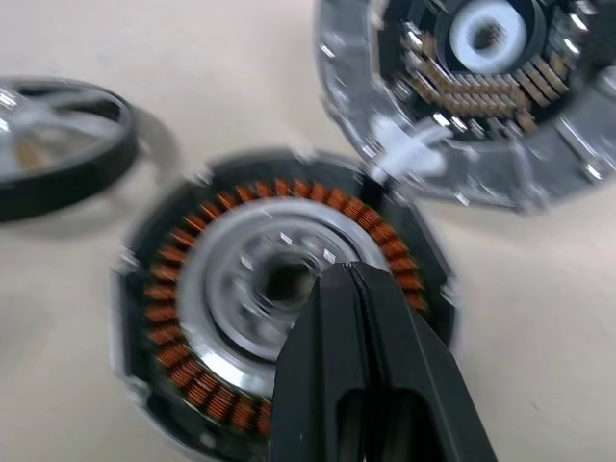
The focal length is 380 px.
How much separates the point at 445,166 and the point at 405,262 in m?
0.031

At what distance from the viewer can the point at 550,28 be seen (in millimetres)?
92

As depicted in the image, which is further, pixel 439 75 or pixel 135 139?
pixel 135 139

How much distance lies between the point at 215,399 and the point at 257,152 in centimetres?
7.7

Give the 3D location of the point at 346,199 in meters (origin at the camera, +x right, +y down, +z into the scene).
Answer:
(0.014, -0.011, 0.127)

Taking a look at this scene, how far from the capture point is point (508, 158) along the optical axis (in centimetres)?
10.6

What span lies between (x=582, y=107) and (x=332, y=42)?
0.069m

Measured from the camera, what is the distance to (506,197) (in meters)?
0.109

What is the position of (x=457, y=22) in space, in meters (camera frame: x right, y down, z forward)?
(0.041, -0.056, 0.101)

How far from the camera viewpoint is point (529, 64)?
0.097m

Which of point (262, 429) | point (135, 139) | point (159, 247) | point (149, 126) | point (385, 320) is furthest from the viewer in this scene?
point (149, 126)

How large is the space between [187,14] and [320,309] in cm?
21.2

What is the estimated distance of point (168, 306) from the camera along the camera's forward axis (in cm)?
10.6

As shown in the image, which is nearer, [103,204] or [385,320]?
[385,320]

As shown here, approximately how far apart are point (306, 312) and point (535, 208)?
0.074 meters

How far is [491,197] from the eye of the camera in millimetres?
111

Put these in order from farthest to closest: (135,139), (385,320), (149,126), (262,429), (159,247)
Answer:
1. (149,126)
2. (135,139)
3. (159,247)
4. (262,429)
5. (385,320)

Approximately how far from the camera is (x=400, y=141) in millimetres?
117

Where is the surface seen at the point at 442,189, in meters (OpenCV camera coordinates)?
(0.043, -0.013, 0.117)

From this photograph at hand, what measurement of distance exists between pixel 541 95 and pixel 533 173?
0.020 meters

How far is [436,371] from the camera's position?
0.061 m

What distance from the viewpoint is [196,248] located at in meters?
0.114
